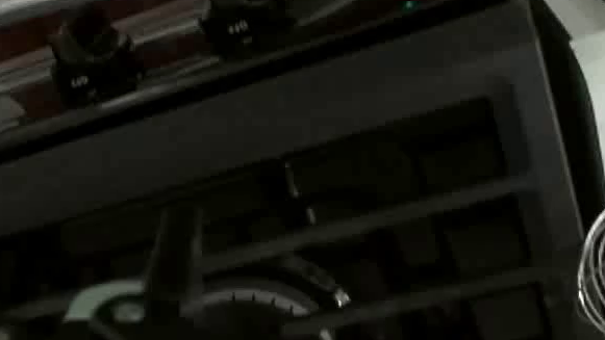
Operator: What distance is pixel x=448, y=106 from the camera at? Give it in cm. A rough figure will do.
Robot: 33 cm.
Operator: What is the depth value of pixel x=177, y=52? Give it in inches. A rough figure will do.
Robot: 18 in.
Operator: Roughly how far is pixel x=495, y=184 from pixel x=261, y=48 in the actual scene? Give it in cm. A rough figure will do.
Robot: 13 cm.
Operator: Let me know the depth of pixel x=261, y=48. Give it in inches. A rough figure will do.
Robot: 15 in.
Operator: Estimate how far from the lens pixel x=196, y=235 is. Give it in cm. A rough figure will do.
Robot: 14 cm.
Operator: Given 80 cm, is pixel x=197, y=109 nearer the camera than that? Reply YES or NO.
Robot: YES.
